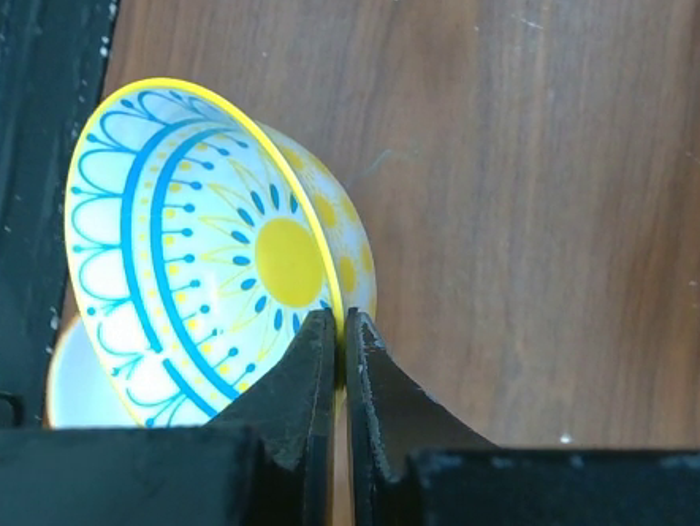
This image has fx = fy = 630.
How long would a straight line from the surface at (x=548, y=110) to the surface at (x=616, y=349) be? Reply in plain English.
Answer: Approximately 13.1 centimetres.
Tell me if the surface at (x=151, y=203) is beyond 40 centimetres from the camera.
Answer: no
Tell me the distance from the camera to the surface at (x=548, y=110). Reply in plain English.
Answer: The depth is 33.1 centimetres.
Is the surface at (x=471, y=197) less than 10 centimetres from the camera?
Answer: no
Kindly provide the distance between the surface at (x=471, y=197) and the surface at (x=151, y=203). Reply in plain English.
Answer: About 18.2 centimetres, straight-line.
What's the camera's distance to the surface at (x=616, y=349)? Reply in plain English.
Answer: The depth is 32.8 centimetres.
Tell me which of the surface at (x=133, y=152) and the surface at (x=456, y=8) sits nearer to the lens. Reply in plain English.
Answer: That would be the surface at (x=133, y=152).
